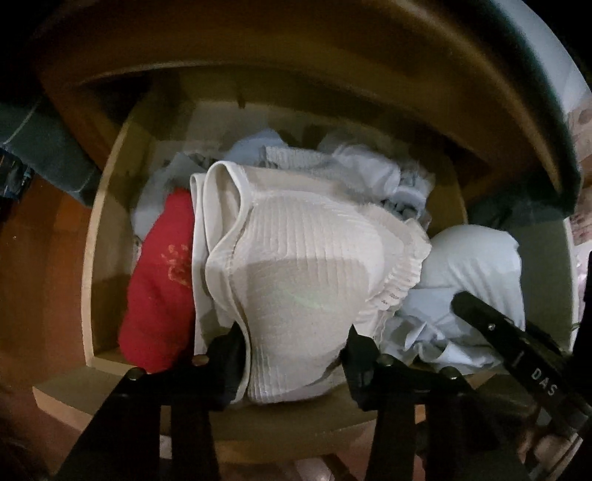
> Give a pixel on a cream ribbed underwear, and its distance along the optical axis in cm. Don't guess: give "absent" if it isn't shown.
[307, 266], 10.0 centimetres
> Say the depth of pixel [165, 124].
19.4 centimetres
> Check whether the distance from the camera to pixel [378, 168] exceeds 40 centimetres. Return a boolean.
false
